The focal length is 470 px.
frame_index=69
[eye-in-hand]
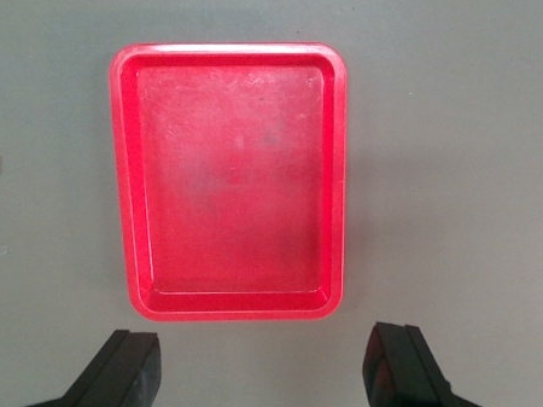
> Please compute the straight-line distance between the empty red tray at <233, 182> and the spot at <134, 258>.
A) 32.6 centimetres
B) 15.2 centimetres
B) 15.2 centimetres
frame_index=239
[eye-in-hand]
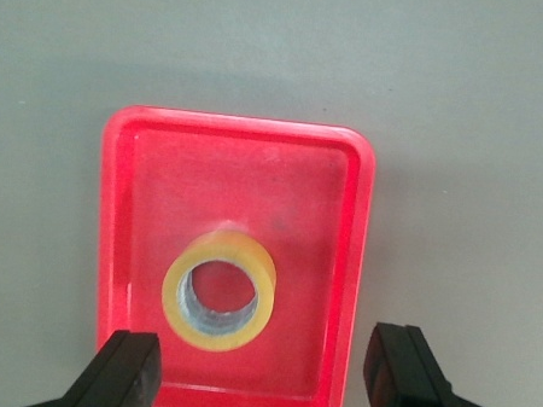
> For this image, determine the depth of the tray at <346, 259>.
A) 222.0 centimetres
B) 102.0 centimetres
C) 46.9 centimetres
C) 46.9 centimetres
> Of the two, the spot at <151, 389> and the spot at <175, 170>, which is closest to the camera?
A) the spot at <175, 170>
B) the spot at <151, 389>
B) the spot at <151, 389>
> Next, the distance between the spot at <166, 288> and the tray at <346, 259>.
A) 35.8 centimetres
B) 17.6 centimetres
B) 17.6 centimetres
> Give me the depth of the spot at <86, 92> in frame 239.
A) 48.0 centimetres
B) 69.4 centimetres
A) 48.0 centimetres
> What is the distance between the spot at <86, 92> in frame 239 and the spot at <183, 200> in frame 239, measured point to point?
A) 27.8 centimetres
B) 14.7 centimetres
B) 14.7 centimetres
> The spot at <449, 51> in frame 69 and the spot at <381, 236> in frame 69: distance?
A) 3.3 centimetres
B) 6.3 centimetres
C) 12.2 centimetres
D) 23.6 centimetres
D) 23.6 centimetres
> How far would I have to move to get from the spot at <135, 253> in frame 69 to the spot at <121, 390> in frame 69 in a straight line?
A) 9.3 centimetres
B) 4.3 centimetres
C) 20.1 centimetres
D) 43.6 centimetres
D) 43.6 centimetres
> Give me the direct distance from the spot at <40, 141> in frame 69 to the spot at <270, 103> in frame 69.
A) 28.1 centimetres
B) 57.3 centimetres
A) 28.1 centimetres
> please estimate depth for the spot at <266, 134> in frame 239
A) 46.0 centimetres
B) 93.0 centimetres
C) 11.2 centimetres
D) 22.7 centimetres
A) 46.0 centimetres
